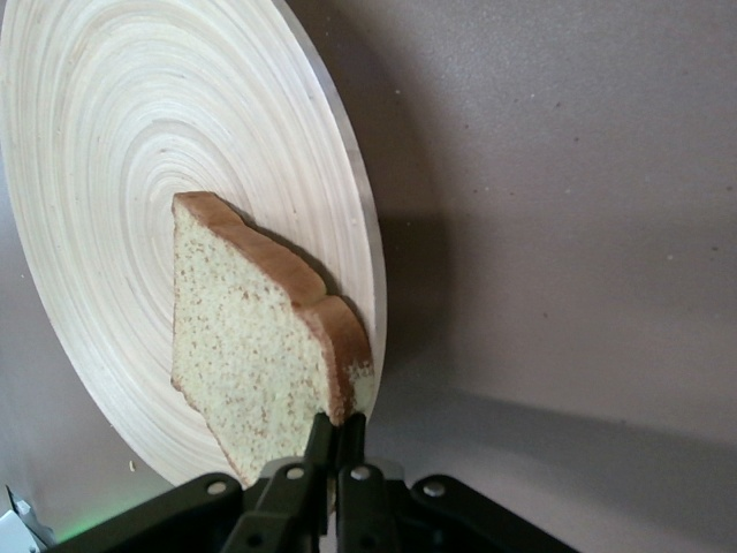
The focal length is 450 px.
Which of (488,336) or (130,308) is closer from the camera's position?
(488,336)

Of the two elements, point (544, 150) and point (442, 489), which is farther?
point (544, 150)

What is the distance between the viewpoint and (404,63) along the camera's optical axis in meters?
0.158

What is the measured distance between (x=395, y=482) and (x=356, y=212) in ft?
0.261

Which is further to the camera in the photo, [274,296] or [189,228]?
[189,228]

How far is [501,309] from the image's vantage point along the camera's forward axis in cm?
16.0

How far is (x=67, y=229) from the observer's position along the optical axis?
28.8cm

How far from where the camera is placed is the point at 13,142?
288 mm

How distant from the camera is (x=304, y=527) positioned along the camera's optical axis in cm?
10.3

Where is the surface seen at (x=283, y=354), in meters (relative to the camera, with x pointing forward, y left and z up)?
(0.156, 0.031, -0.027)

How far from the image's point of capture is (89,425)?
426mm

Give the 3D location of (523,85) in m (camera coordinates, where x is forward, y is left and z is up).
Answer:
(0.138, -0.047, 0.060)

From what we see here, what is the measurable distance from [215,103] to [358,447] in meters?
0.145

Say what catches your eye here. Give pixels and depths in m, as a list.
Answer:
- bread (255, 346): 0.169 m

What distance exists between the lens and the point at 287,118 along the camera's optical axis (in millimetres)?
153

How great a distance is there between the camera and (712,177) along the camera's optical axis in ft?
0.386

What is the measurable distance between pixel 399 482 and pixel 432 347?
0.068 m
